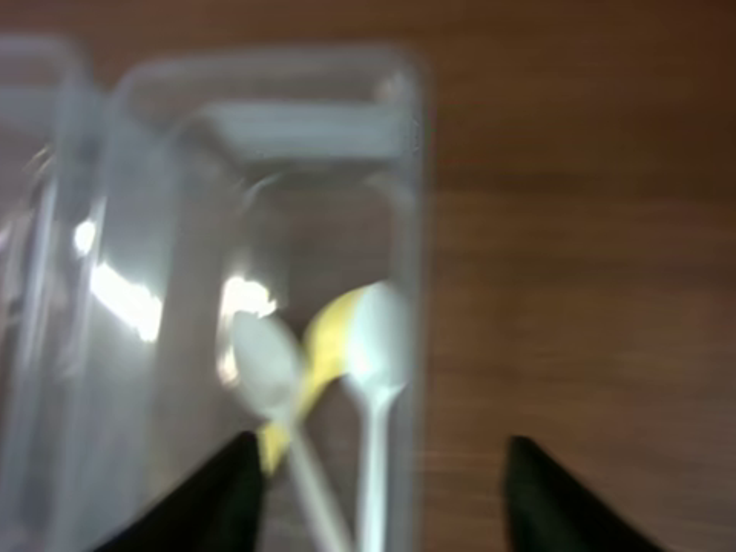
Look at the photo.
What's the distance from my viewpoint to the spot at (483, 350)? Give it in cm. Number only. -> 26.3
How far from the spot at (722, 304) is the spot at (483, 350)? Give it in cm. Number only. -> 12.1
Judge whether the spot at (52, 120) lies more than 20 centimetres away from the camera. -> Yes.
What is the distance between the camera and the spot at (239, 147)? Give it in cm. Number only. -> 29.1
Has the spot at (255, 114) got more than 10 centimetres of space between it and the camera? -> Yes.
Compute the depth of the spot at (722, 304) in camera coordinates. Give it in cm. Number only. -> 24.3
